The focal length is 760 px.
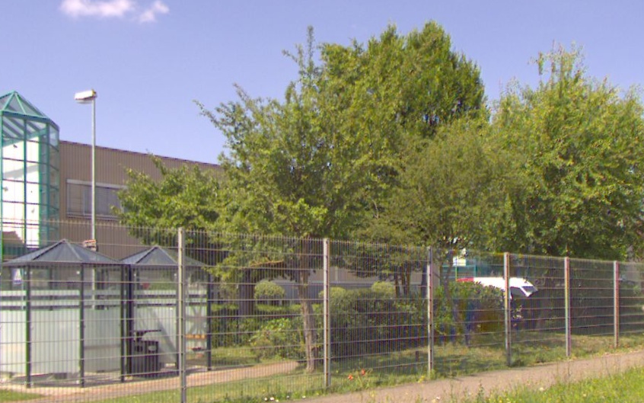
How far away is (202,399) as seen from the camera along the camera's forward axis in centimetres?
898

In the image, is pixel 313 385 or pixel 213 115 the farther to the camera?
pixel 213 115

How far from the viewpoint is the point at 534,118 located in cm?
1875

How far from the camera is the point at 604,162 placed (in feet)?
68.7

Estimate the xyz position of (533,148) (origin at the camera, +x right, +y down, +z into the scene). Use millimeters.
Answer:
(5264, -1249, 19436)

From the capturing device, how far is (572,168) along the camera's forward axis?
19.4 meters

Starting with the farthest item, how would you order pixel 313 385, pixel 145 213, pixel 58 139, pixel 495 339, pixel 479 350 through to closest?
pixel 58 139, pixel 145 213, pixel 495 339, pixel 479 350, pixel 313 385

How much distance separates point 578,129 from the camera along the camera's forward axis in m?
20.1

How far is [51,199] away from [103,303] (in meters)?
35.6

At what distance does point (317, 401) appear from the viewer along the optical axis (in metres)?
9.33

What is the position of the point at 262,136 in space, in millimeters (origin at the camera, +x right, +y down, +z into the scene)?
(-937, -945, 11767)

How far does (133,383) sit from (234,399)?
644 centimetres

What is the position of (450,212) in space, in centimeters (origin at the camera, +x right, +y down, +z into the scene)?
(264, 23, 1584)

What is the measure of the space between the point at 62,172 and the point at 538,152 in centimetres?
2988

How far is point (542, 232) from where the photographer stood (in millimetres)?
19300

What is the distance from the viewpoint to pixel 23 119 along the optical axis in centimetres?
3727

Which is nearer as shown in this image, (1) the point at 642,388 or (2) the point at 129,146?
(1) the point at 642,388

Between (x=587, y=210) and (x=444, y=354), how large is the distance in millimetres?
6655

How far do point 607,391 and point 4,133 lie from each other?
40.6 metres

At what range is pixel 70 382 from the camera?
1500 cm

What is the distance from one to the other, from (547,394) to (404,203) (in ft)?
27.1

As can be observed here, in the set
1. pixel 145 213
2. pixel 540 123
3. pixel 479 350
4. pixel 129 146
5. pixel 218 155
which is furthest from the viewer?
pixel 129 146

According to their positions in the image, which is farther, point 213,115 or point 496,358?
point 496,358
